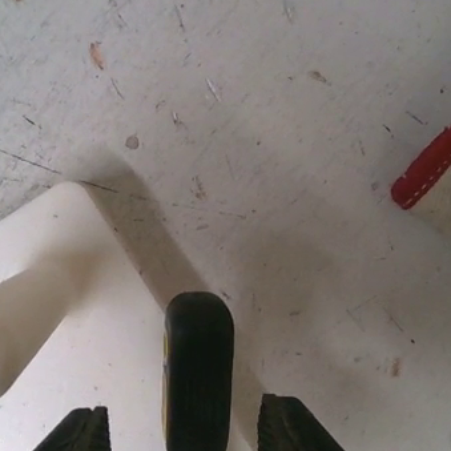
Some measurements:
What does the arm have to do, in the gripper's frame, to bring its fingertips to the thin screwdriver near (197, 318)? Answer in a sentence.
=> The fingertips need to go 0.4 cm to the right, 1.1 cm up and 1.9 cm forward.
